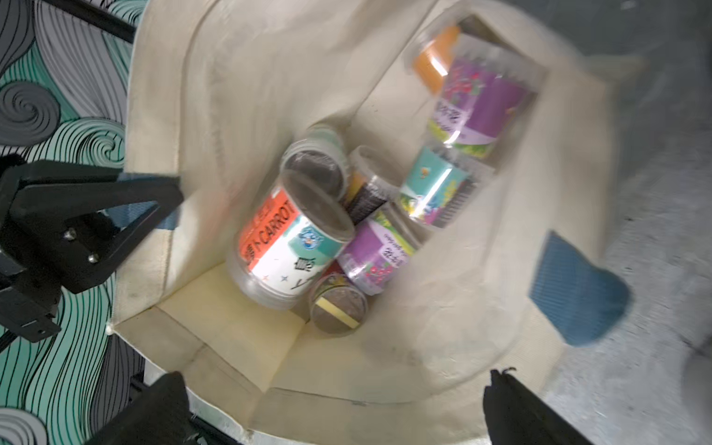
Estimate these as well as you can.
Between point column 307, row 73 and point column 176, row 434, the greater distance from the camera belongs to point column 307, row 73.
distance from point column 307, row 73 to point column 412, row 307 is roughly 22cm
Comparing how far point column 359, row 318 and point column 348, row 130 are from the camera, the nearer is point column 359, row 318.
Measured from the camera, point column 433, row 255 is 29cm away.
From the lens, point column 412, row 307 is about 29cm away.
